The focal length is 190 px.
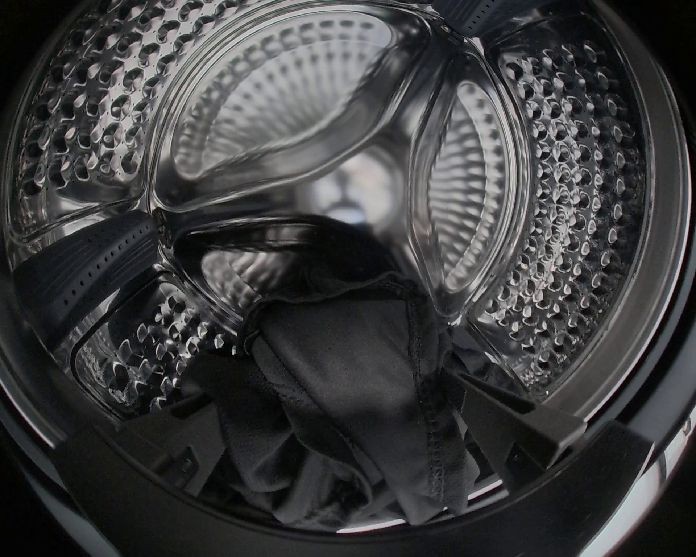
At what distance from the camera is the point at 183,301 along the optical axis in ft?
0.621

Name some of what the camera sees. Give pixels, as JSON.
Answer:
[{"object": "drum", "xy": [580, 181]}, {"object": "dark garment", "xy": [363, 443]}]

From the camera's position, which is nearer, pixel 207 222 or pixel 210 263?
pixel 207 222

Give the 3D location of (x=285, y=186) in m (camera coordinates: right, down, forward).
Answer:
(-0.054, -0.081, 0.150)

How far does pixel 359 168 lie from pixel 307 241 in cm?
8.3

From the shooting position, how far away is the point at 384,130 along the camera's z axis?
13.2cm

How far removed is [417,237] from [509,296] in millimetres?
173

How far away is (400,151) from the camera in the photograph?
141 millimetres

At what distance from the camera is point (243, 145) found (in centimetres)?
14.6

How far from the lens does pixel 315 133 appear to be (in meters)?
0.137

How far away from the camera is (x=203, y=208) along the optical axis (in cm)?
16.5

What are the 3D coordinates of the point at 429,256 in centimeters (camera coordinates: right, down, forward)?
(9.8, -2.6, 21.0)

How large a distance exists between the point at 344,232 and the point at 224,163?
0.144 metres

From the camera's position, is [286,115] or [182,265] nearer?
[286,115]

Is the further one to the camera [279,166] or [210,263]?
[210,263]

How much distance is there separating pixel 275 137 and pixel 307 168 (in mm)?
49

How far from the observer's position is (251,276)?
223mm

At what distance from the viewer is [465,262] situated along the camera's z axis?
0.832 ft
